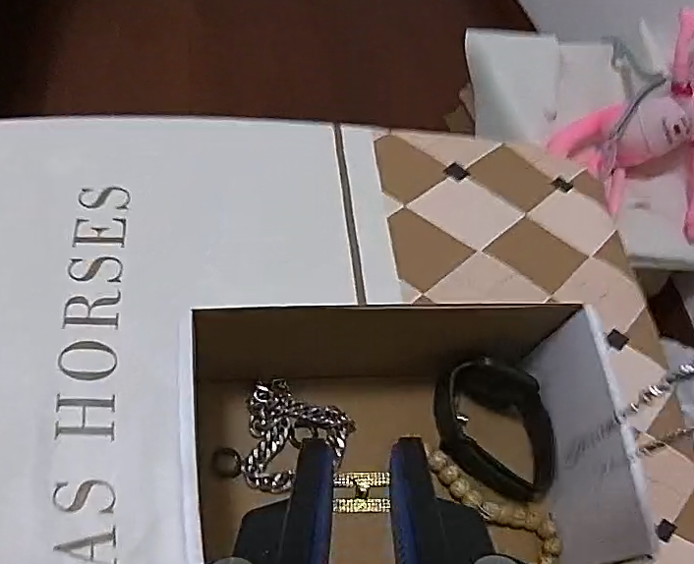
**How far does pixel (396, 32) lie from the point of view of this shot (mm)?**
Depth: 1221 millimetres.

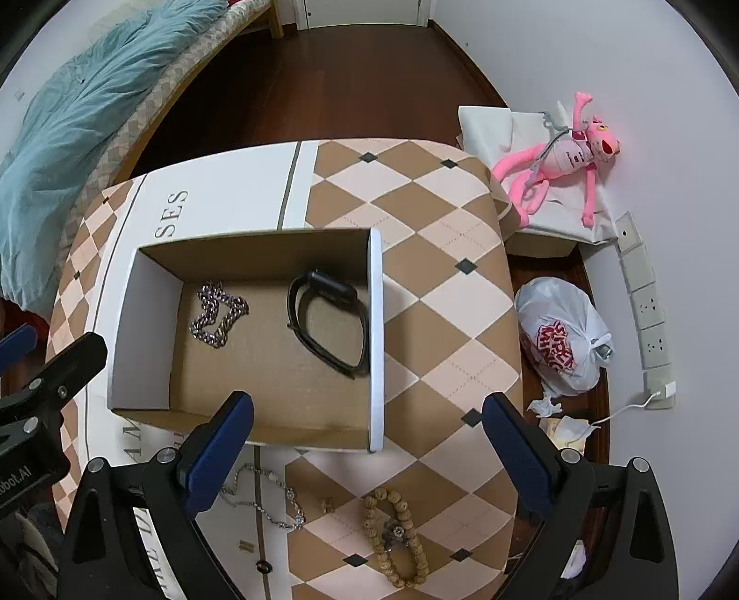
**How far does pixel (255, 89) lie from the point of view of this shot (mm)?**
Depth: 1042 millimetres.

